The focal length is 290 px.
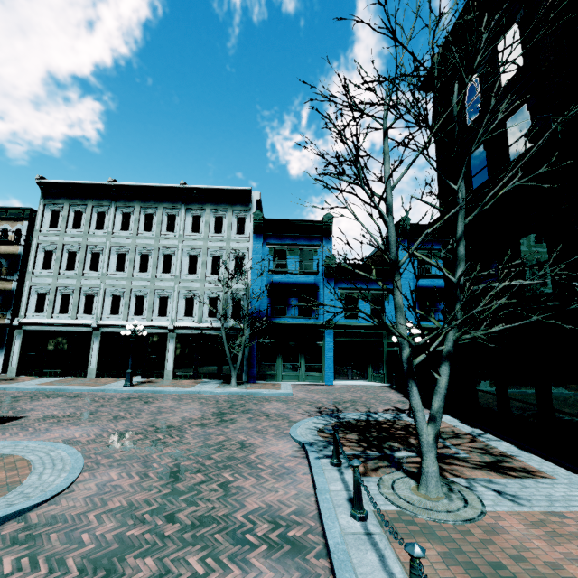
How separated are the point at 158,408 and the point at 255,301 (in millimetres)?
9021

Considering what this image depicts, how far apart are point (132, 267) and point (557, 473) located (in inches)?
882

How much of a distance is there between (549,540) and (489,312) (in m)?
3.53

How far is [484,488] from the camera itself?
5.86 metres

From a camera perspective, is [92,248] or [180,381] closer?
[180,381]

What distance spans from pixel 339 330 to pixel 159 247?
13.8m

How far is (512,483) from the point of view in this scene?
6082 mm

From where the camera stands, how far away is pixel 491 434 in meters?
9.94

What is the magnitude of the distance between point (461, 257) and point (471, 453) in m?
5.40

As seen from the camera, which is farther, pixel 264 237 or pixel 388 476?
pixel 264 237

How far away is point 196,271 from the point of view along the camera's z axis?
20344mm

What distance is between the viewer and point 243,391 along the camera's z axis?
50.8 ft

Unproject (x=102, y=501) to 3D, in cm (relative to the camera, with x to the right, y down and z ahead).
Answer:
(-344, 392, 533)

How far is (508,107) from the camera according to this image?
8.96m

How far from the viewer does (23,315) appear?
1928 centimetres

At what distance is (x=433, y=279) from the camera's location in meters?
20.3

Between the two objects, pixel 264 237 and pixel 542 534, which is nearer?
pixel 542 534

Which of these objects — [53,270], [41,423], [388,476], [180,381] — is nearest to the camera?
[388,476]

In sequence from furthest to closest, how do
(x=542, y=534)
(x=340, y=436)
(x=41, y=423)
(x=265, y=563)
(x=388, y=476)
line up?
(x=41, y=423)
(x=340, y=436)
(x=388, y=476)
(x=542, y=534)
(x=265, y=563)

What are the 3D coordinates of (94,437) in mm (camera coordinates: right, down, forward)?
(-5772, 4406, 8570)

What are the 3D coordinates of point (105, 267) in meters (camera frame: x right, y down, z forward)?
(-12.72, -1.47, 20.00)

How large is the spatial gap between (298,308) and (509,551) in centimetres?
1602

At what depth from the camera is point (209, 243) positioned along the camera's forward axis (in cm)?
2058
